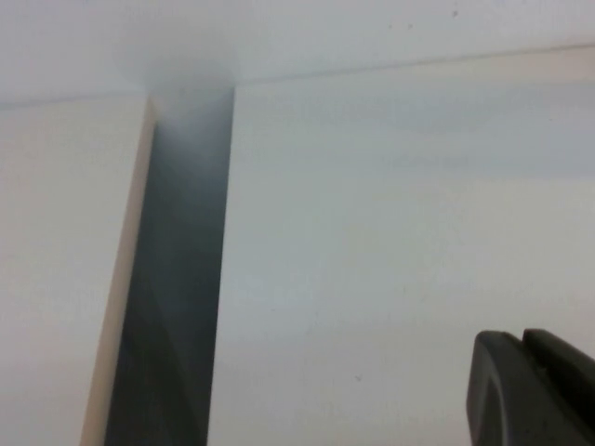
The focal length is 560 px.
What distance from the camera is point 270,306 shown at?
34.0cm

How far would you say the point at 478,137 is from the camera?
0.440 m

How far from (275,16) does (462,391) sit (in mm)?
379

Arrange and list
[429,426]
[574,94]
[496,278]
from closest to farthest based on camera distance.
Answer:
[429,426] < [496,278] < [574,94]

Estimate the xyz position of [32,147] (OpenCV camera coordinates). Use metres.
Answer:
(-0.248, -0.079, 0.536)

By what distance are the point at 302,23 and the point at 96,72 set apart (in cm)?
20.8

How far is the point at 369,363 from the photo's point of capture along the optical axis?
0.965 ft

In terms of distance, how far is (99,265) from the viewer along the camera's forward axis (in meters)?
0.405

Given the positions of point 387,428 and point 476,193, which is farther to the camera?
point 476,193

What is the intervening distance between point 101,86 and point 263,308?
34.5cm

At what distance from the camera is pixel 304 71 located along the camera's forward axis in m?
0.558

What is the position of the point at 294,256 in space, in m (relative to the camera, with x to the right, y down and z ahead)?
(0.000, 0.017, 0.365)

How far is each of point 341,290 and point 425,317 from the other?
0.052 m

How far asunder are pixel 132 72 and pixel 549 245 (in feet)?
1.357

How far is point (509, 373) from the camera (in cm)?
9.1

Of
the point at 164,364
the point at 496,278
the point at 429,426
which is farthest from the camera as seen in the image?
the point at 164,364

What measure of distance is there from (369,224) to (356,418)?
0.472 ft

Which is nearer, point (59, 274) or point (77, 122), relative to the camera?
point (59, 274)

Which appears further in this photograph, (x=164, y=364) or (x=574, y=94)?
(x=164, y=364)

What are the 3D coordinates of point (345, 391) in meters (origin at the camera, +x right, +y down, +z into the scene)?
(0.026, 0.081, 0.284)

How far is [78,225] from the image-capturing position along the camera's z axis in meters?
0.441

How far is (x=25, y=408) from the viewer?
1.032 feet

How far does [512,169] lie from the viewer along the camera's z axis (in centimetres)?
40.5
